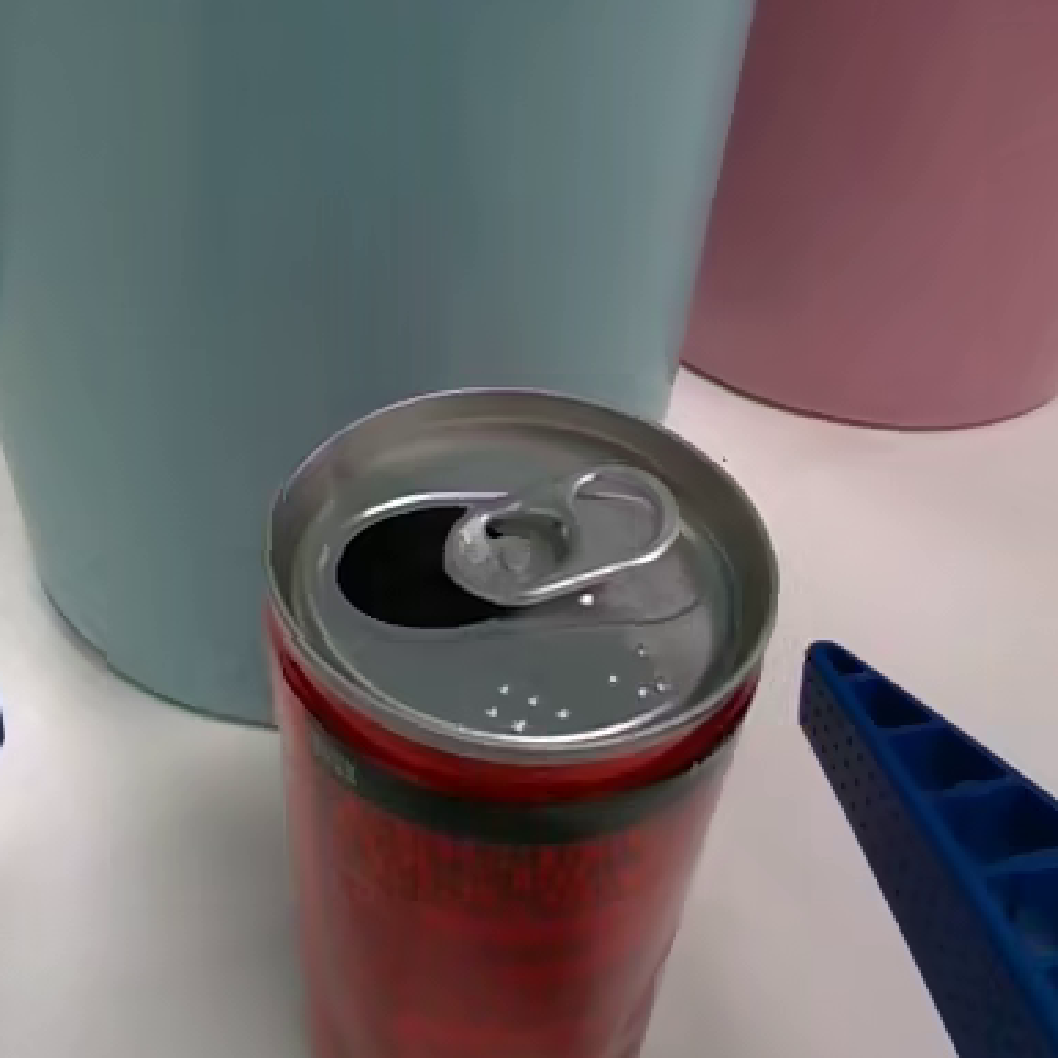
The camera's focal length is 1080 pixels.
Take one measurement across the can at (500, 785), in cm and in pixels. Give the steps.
True size ~ 4.4 cm
Edges: (287, 785), (718, 785)
Size in the image = 718 - 287 = 431 px
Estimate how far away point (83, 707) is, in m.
0.219
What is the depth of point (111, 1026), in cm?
16.9
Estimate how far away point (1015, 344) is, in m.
0.284
